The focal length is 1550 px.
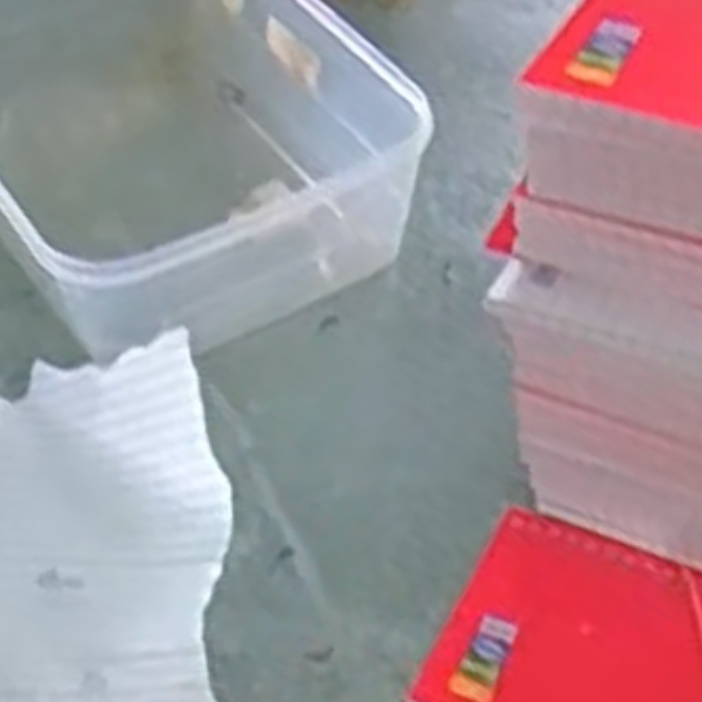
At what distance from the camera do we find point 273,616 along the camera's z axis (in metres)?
0.503

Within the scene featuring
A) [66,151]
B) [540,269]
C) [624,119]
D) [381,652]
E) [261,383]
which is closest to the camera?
[624,119]

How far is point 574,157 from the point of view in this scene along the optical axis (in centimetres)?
41.1

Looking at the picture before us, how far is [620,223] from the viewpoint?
42.1 centimetres

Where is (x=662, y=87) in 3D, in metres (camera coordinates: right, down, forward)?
(0.081, -0.068, 0.397)

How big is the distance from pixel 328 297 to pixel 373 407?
2.31 inches

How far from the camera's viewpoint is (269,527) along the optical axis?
1.734ft

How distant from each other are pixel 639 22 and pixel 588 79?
30mm

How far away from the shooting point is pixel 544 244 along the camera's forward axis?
0.435 metres

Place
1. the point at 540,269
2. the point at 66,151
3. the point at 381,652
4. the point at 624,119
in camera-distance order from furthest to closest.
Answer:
1. the point at 66,151
2. the point at 381,652
3. the point at 540,269
4. the point at 624,119

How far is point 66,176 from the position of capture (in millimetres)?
668

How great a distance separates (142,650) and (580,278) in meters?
0.180

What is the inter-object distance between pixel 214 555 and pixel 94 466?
5.8 centimetres

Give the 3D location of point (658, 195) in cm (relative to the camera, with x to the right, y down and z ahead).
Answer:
(8.2, -4.1, 41.0)

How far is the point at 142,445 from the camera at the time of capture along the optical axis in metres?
0.526

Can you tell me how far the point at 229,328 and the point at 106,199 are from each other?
10.2 cm

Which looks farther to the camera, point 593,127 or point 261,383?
point 261,383

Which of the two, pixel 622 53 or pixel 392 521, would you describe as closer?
pixel 622 53

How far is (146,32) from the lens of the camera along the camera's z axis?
71.2cm

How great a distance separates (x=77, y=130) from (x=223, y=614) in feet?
0.917

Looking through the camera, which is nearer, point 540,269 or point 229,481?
point 540,269

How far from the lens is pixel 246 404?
22.49 inches

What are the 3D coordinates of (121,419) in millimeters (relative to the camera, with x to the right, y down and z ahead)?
(-78, 23, 530)
